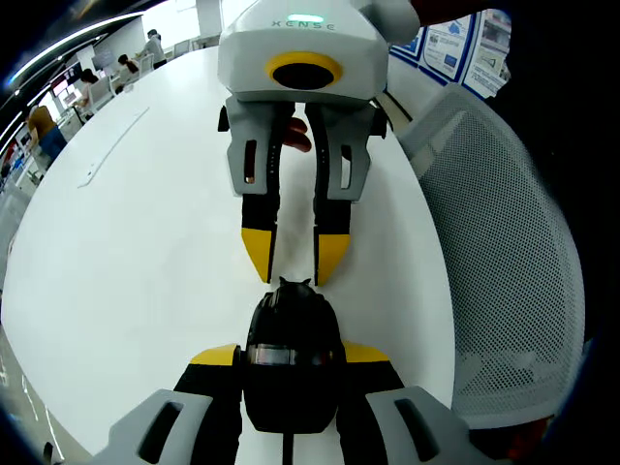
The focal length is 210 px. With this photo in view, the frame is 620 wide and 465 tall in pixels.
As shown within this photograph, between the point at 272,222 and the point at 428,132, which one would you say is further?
the point at 428,132

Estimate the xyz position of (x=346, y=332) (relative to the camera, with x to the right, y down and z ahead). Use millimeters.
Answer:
(40, 72, 156)

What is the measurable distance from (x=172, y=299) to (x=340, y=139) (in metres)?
0.19

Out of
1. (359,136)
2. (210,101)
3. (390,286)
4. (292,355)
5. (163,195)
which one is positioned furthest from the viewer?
(210,101)

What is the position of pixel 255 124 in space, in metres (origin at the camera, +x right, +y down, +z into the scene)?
(-0.026, -0.074, 0.110)

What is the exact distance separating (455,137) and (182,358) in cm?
40.5

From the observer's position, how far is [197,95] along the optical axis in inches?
14.40

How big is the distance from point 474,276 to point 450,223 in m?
0.08

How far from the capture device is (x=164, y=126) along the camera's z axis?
0.30 m

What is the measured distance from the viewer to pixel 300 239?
194 mm

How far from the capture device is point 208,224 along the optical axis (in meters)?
0.20

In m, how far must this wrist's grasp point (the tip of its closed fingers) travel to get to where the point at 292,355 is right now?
0.04

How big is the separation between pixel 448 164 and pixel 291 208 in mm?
228

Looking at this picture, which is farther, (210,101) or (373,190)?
(210,101)

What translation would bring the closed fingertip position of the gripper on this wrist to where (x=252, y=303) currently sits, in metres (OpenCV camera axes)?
(-0.042, -0.010, 0.049)

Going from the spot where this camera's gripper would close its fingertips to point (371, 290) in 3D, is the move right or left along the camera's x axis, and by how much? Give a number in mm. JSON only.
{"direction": "right", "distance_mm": 62}

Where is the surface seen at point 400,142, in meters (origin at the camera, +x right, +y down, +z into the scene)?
(0.181, -0.180, 0.298)

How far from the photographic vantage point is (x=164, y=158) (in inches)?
9.76

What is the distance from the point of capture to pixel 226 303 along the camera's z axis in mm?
163

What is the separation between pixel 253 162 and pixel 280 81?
6.8 cm

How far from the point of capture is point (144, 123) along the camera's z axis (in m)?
0.32

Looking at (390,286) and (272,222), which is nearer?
(272,222)

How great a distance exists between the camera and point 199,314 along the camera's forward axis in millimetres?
157

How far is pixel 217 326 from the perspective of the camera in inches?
6.04

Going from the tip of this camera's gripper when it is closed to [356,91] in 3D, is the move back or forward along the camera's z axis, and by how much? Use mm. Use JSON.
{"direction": "back", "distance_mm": 43}

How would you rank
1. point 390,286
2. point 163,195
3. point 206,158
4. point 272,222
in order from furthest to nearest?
1. point 206,158
2. point 163,195
3. point 390,286
4. point 272,222

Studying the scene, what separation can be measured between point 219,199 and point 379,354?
207 millimetres
